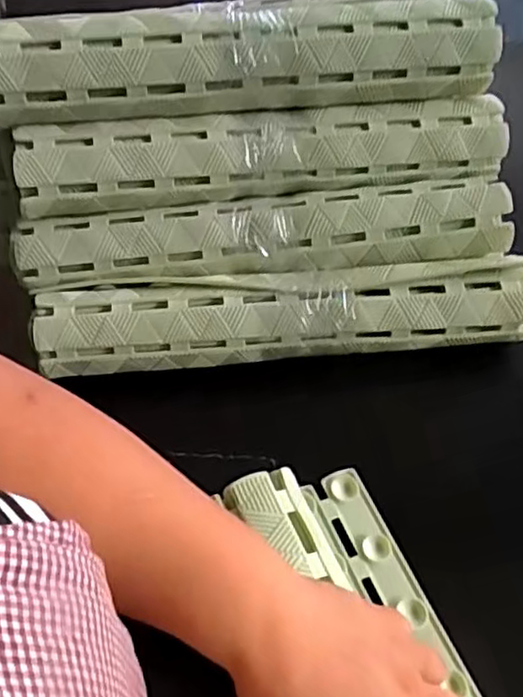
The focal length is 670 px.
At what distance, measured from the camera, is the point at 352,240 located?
54.6 centimetres

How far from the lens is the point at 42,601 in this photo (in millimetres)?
222

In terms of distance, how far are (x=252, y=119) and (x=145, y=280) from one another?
6.11 inches

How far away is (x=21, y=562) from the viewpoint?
222 mm

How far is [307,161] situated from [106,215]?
6.56 inches

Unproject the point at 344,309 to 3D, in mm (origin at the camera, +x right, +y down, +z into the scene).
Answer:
(64, -31, 534)

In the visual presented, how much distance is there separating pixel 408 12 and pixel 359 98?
71 mm

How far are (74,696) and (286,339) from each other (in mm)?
353

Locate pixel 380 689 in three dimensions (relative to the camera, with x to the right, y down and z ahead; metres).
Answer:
(0.059, 0.171, 0.350)

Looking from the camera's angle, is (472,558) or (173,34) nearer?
(173,34)

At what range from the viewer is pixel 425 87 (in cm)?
54.5

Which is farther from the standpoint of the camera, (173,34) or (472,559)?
(472,559)

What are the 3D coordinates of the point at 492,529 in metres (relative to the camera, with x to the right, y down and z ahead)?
(0.184, 0.145, 0.562)

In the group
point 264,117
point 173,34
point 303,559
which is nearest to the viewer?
point 303,559

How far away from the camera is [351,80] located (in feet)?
1.720

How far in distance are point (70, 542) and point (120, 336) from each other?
28.2 cm

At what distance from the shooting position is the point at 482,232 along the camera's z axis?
55.3cm

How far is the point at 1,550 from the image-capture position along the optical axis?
21.8 cm

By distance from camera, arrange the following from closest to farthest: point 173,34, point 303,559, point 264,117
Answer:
point 303,559 → point 173,34 → point 264,117

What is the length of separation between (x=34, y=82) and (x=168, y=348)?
220 millimetres

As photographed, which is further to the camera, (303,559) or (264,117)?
(264,117)

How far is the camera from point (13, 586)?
0.215 meters

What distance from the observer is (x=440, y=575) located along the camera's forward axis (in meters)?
0.562
